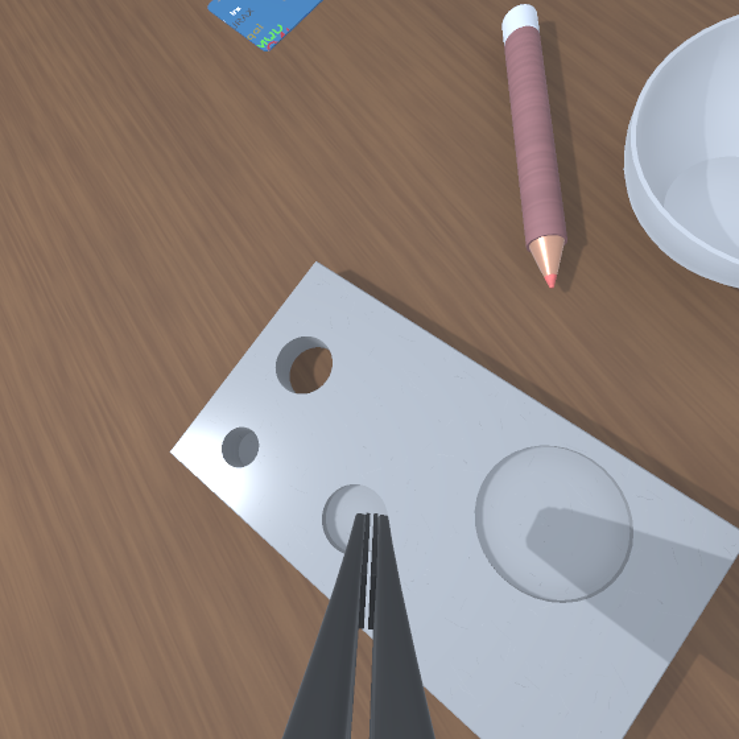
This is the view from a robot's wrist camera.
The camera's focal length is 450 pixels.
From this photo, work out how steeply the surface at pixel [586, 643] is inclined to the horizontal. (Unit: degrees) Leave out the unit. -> 0
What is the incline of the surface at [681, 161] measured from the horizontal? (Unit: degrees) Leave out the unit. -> 41
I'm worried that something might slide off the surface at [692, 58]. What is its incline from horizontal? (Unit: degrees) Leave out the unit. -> 79
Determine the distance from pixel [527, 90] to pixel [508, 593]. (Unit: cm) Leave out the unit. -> 18.2
